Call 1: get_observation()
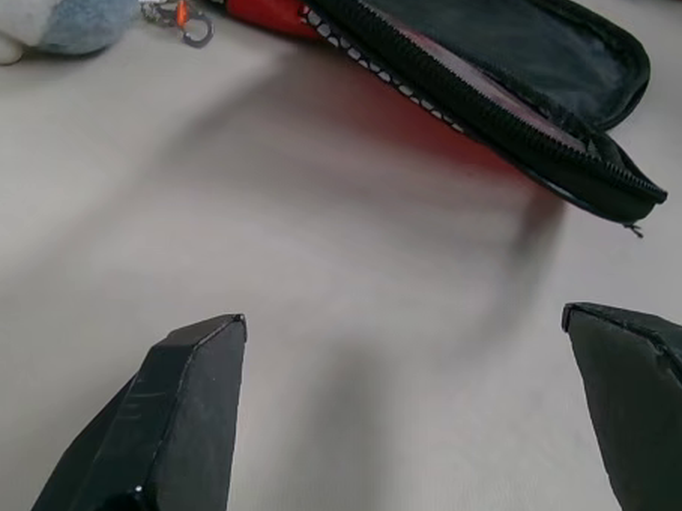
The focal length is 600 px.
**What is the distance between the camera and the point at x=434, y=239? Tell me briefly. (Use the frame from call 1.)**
18cm.

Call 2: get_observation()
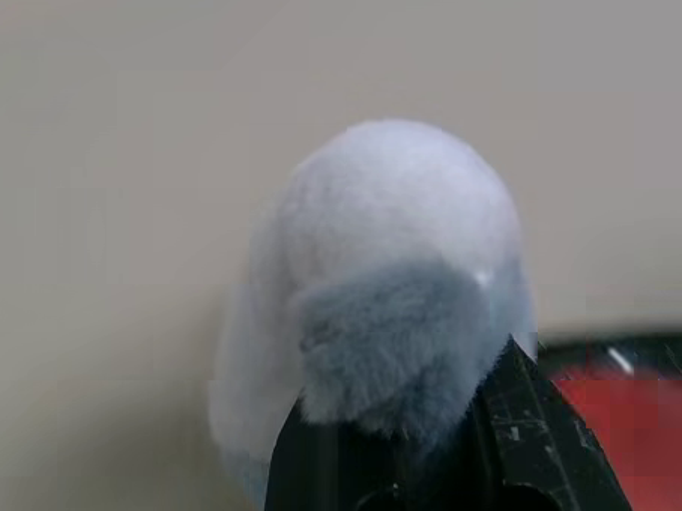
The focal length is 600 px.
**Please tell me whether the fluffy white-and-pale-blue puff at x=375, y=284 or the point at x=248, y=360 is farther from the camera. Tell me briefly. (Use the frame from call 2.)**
The point at x=248, y=360, it's more distant.

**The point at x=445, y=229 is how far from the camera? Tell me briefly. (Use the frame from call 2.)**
I'd estimate 7cm.

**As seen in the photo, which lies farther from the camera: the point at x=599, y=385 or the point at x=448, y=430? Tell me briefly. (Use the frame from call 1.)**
The point at x=448, y=430, it's more distant.

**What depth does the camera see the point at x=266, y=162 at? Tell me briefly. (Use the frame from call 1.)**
It's 19cm away.

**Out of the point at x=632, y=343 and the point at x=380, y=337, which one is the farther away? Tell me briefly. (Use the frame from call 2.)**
I'd go with the point at x=632, y=343.

